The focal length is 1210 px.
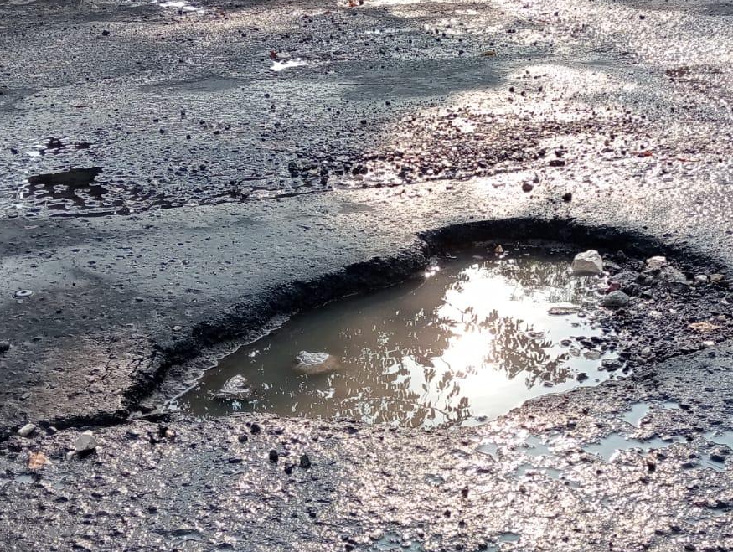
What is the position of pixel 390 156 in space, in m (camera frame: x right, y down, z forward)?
(0.11, -0.52, 5.31)

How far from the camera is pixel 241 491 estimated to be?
114 inches

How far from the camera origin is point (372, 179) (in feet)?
16.5

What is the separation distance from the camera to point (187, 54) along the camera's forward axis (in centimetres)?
738

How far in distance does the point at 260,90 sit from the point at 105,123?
0.92 metres

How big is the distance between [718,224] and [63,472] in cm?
256

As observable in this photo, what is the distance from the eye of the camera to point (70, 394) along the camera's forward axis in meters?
3.37

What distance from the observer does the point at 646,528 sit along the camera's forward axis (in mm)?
2649

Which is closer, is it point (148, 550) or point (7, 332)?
point (148, 550)

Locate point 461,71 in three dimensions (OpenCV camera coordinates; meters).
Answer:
(0.53, -1.13, 6.78)

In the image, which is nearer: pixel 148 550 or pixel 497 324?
pixel 148 550

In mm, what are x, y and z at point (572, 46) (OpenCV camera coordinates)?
(1255, -1396, 7366)

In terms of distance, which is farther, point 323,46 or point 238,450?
point 323,46

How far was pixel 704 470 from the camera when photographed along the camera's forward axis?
2.88 m

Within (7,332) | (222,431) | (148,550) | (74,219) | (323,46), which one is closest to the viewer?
(148,550)

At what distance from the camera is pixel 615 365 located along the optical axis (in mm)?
3473

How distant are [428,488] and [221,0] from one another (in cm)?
681

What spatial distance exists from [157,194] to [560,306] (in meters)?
1.82

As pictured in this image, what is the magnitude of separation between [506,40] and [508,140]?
2.23 metres

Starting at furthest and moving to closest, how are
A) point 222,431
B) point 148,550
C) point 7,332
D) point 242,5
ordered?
point 242,5 > point 7,332 > point 222,431 > point 148,550

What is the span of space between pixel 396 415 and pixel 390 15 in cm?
546

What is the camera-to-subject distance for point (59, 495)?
2.90 metres

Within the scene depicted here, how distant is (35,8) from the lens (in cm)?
882
